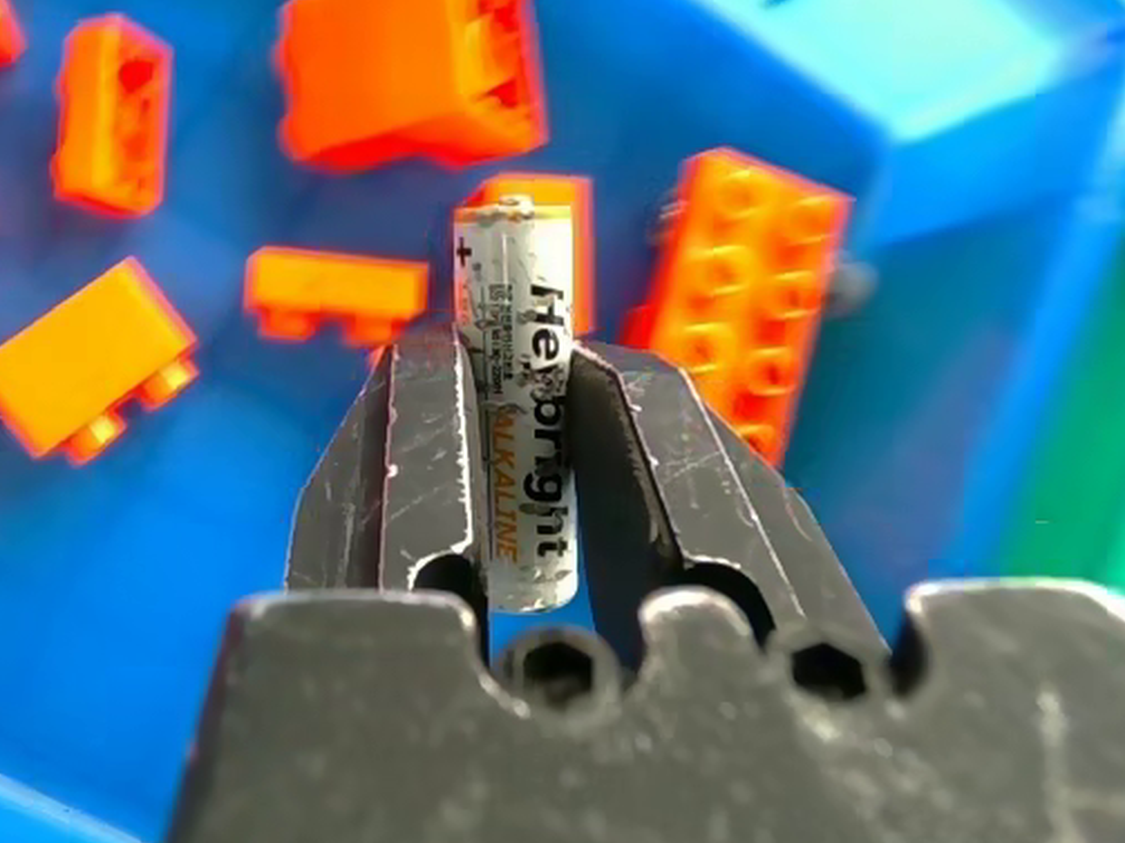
Operator: If the camera focused exactly on the orange brick seen at [112, 345], would the silver battery seen at [511, 244] be blurred because it lies in front of the focus or behind the focus?
Robot: in front of the focus
Operator: Dragging both straight at the camera, does the silver battery seen at [511, 244] reach it before the orange brick seen at [112, 345]?
Robot: yes
Operator: If a crop box centered on the silver battery seen at [511, 244] were slid until it was centered on the orange brick seen at [112, 345], would it slide left or right?
Robot: left
Operator: Counting objects from the left edge of the photo, would the orange brick seen at [112, 345] be counted before the silver battery seen at [511, 244]?
Robot: yes
